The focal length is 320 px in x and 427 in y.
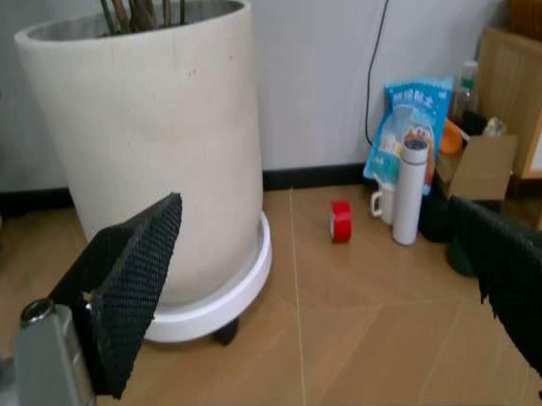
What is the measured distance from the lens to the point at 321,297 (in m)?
0.79

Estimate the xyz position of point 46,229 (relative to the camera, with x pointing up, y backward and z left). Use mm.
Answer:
(-67, -1100, 775)

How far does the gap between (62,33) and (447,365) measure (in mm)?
943

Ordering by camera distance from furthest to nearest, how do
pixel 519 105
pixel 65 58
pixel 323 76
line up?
1. pixel 323 76
2. pixel 519 105
3. pixel 65 58

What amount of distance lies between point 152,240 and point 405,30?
3.381ft

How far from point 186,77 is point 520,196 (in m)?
1.09

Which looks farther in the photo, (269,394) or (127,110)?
(269,394)

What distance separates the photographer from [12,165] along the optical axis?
1.12 metres

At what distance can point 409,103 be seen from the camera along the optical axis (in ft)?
3.02

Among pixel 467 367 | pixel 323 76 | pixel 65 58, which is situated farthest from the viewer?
pixel 323 76

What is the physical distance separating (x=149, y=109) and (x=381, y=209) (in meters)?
0.70

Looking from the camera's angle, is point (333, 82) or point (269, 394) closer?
point (269, 394)

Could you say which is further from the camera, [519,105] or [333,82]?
[333,82]

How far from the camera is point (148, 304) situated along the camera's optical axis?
0.325 feet

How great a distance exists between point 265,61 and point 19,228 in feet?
3.13

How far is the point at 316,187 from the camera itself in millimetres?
1130

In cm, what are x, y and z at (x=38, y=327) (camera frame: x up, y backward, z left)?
(-2.0, -6.9, 5.0)

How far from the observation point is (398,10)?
2.994ft

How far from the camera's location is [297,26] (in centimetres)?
94.0

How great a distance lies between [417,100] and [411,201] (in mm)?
246

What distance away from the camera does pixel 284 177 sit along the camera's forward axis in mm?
1120

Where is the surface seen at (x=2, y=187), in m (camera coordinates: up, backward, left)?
(0.042, -1.152, 0.966)

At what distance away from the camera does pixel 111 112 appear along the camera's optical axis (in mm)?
462
